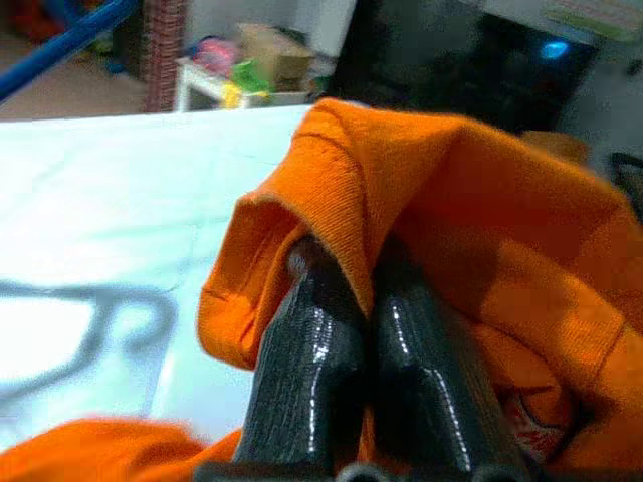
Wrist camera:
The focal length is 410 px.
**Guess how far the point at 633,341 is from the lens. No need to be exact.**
8 cm

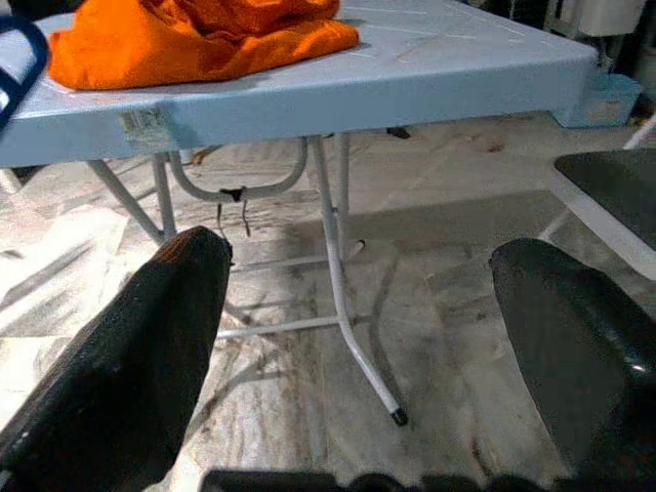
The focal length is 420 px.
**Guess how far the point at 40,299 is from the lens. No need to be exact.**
126 cm

